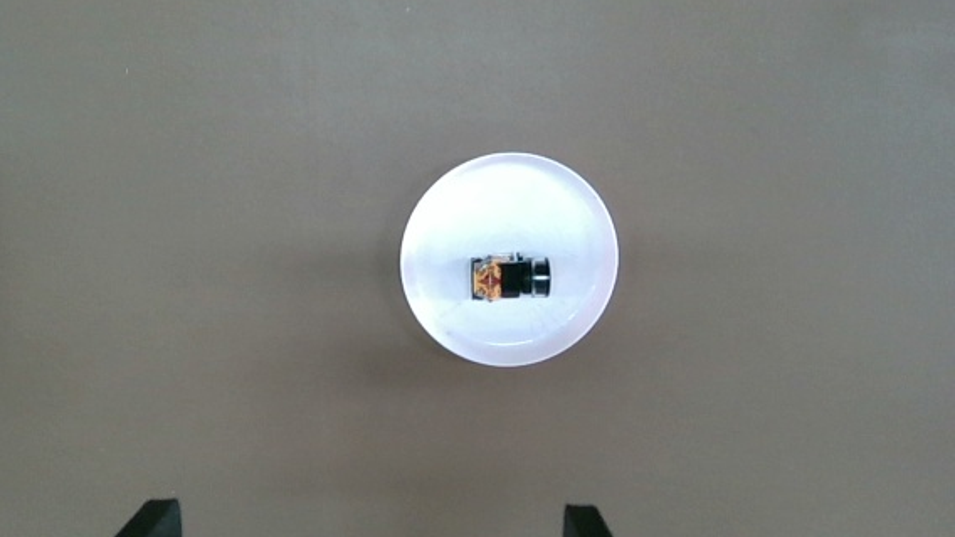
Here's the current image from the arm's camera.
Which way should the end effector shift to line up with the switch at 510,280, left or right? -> Right, that's it.
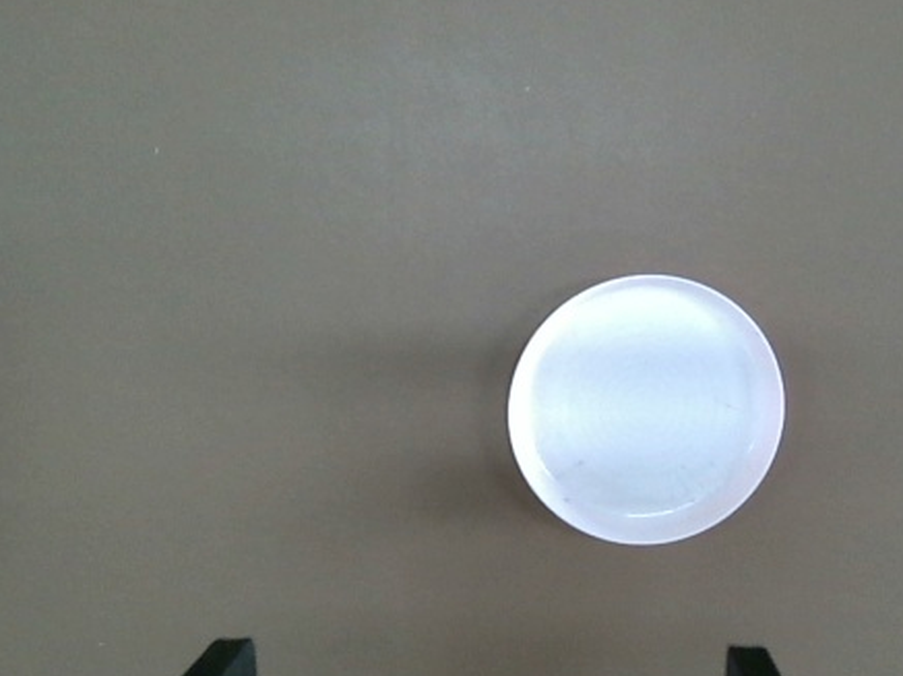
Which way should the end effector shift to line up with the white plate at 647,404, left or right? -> Right, that's it.
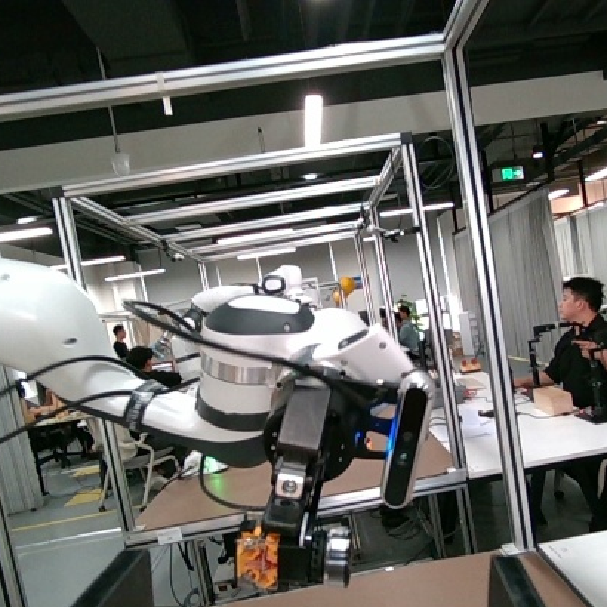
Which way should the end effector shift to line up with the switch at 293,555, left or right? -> Left, that's it.
